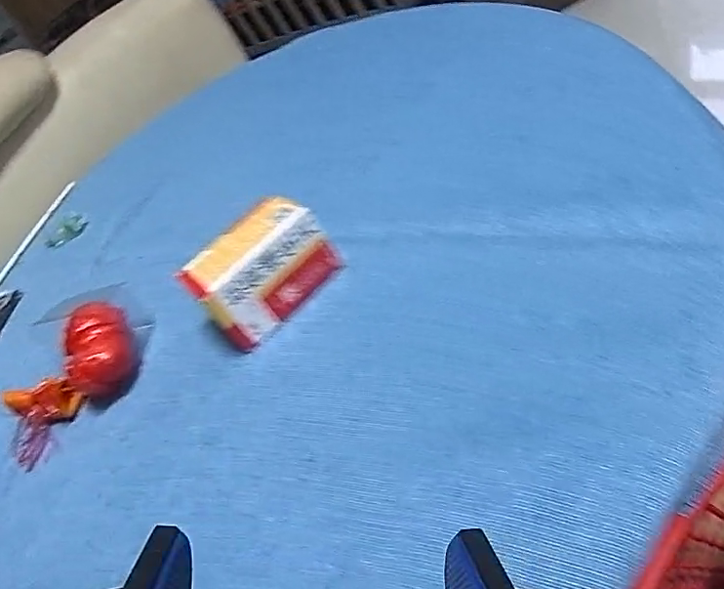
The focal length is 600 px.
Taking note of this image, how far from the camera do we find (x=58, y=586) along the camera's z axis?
0.954 ft

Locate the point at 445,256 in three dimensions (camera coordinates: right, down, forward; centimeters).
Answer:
(4.8, -2.2, 34.2)

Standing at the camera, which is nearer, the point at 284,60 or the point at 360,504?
the point at 360,504

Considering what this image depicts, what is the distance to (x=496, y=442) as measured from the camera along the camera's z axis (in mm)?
244

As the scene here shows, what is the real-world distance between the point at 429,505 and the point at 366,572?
0.038 metres

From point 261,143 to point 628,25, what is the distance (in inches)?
67.10

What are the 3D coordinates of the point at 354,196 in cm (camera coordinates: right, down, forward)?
(-0.5, -7.0, 42.9)

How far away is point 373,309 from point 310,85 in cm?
38.8

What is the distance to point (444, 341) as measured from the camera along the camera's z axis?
0.298m

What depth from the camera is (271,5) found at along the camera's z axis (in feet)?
7.358

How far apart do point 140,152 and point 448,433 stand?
25.94 inches

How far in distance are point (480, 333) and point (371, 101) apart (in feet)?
1.047

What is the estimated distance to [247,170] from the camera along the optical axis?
21.56 inches

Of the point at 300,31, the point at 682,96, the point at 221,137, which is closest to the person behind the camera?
the point at 682,96

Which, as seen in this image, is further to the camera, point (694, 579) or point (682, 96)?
point (682, 96)

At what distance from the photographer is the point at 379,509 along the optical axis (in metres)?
0.245

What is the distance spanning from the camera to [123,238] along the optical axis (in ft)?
1.901

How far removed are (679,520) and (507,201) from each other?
0.680ft

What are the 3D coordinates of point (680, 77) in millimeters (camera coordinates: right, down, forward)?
(887, -628, 1434)

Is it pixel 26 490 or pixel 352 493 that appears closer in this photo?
pixel 352 493

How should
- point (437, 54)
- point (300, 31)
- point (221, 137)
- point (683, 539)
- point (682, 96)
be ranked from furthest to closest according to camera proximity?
point (300, 31), point (221, 137), point (437, 54), point (682, 96), point (683, 539)

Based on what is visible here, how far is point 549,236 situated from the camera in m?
0.316

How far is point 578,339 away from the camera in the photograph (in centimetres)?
26.2
